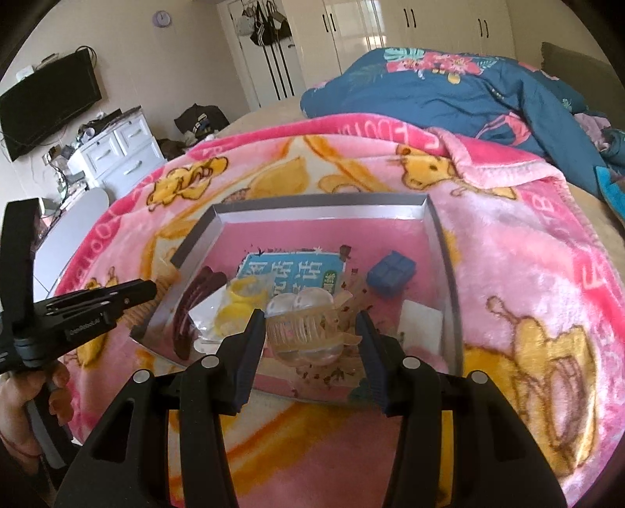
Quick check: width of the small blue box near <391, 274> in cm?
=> The small blue box near <391, 274> has a width of 3.2 cm.
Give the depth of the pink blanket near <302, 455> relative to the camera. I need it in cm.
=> The distance between the lens and the pink blanket near <302, 455> is 13.0 cm.
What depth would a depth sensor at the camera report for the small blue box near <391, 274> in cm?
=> The estimated depth of the small blue box near <391, 274> from the camera is 20.1 cm.
